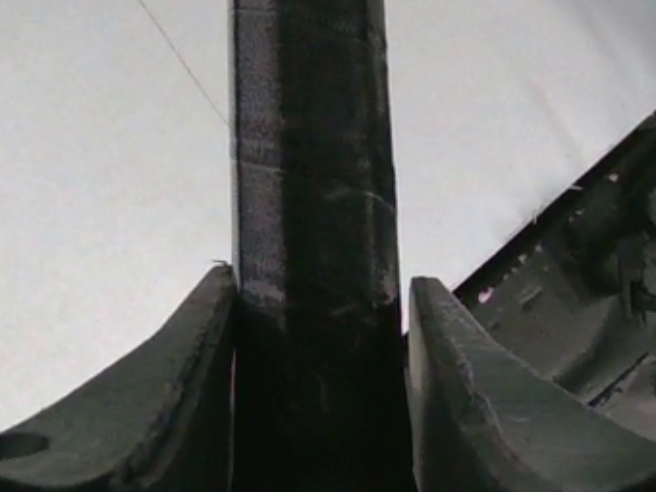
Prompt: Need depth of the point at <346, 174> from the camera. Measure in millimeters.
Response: 128 mm.

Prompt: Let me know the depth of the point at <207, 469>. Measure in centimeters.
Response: 10.2 cm.

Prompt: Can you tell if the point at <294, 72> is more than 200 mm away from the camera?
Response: No.

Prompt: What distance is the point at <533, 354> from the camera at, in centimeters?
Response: 30.2 cm.

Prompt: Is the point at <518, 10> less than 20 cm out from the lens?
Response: No.

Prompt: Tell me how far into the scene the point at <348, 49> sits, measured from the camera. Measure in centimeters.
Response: 12.9 cm.

